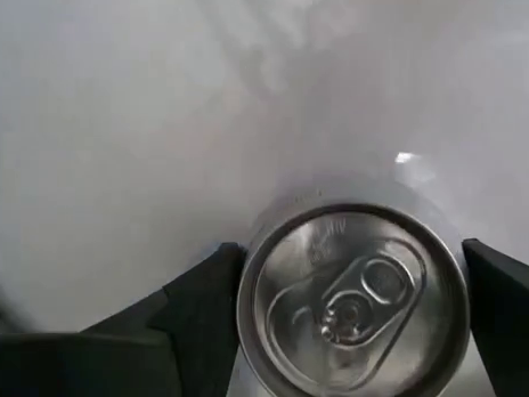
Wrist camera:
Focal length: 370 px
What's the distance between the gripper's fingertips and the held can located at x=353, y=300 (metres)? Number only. 0.016
